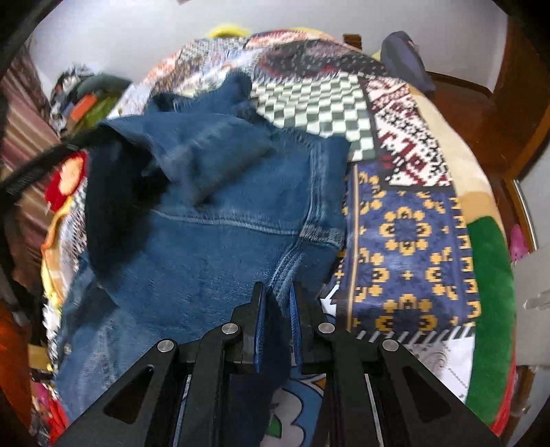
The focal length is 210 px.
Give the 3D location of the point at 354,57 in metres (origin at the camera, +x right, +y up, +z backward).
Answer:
(0.147, 0.332, -0.282)

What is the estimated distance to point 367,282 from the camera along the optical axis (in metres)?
0.141

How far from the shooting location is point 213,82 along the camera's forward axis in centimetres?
30.3

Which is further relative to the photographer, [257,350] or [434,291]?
[434,291]

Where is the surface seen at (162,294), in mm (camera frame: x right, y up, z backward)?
(-92, -51, -145)

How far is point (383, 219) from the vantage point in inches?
6.12

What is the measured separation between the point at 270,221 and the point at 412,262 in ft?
0.374

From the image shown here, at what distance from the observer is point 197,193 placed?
18.2cm

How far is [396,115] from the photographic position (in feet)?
0.621

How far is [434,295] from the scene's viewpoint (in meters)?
0.113

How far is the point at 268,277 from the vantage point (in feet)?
0.470

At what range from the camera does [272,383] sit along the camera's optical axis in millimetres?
111

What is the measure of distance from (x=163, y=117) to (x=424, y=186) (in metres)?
0.255

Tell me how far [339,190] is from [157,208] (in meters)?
0.179

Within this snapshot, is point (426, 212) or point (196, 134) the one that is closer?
point (426, 212)

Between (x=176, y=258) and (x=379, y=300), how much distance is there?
0.530ft

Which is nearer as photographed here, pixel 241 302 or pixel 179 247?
pixel 241 302
